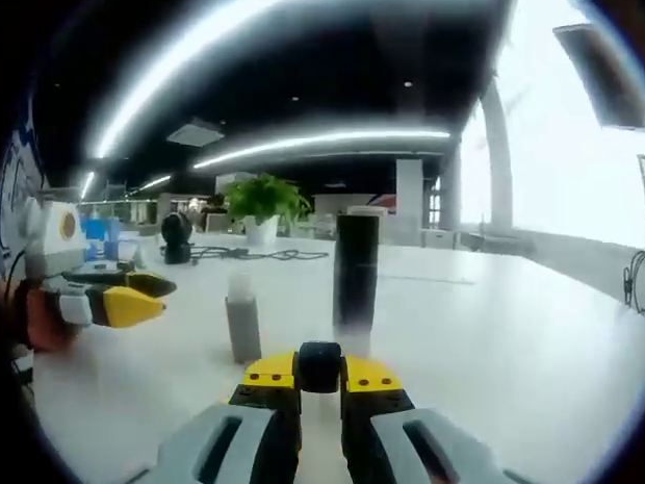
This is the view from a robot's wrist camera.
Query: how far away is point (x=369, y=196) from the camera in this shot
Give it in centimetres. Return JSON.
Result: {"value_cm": 474.2}
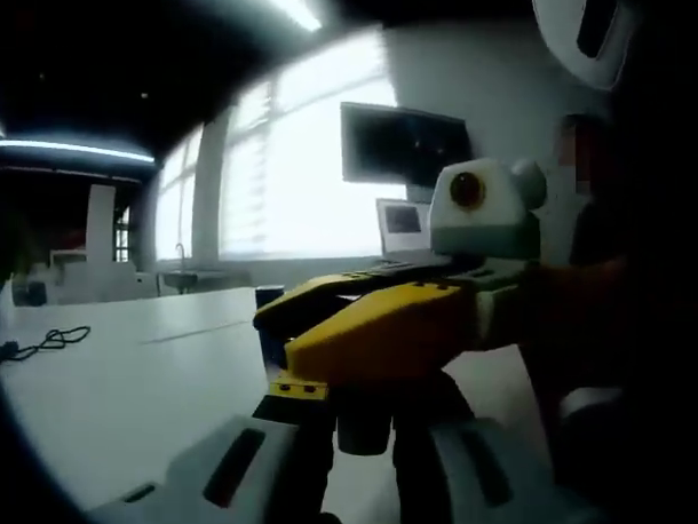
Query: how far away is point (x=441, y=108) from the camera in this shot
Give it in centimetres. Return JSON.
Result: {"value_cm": 105.8}
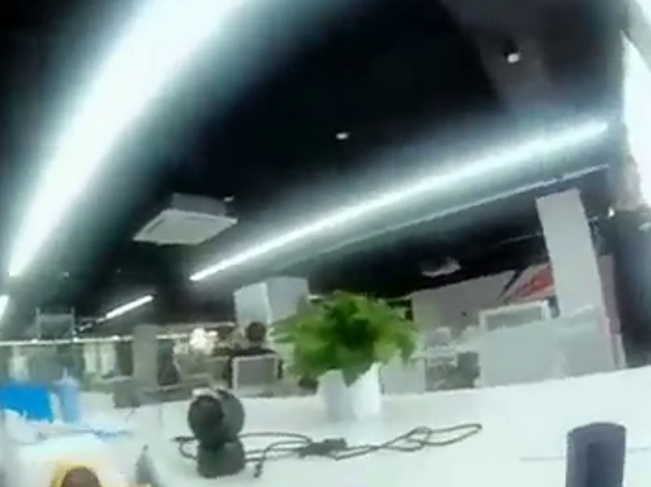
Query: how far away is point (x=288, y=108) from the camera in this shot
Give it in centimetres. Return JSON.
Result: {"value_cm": 269.0}
